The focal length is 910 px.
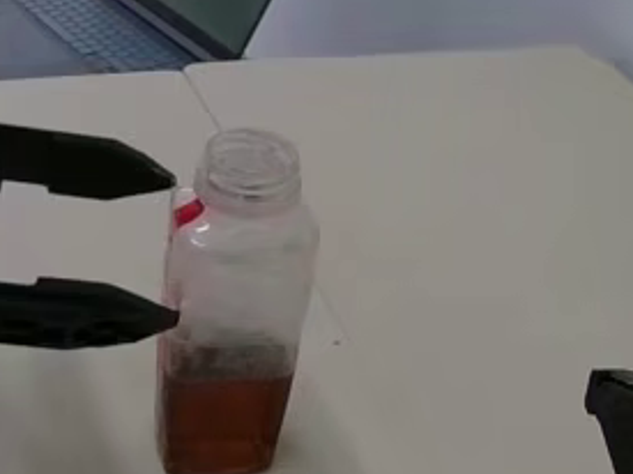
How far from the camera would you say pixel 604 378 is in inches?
4.16

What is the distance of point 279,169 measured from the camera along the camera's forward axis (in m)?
0.336

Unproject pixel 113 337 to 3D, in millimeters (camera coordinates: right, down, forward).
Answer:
(-76, 37, 332)

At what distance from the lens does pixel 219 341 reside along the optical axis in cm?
34.6

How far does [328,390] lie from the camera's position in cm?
46.6

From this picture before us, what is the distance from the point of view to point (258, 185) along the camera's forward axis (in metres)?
0.329

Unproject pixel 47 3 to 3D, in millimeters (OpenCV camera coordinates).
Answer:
(-338, -294, 1128)

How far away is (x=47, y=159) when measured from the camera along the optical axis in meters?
0.357

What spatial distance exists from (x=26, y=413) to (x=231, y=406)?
10.8 centimetres

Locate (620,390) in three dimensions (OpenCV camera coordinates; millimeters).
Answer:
(32, 17, 101)

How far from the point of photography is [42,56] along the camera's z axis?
1017mm

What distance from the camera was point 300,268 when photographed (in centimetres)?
35.0

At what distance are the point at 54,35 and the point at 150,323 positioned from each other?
812 mm

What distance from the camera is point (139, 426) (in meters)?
0.419
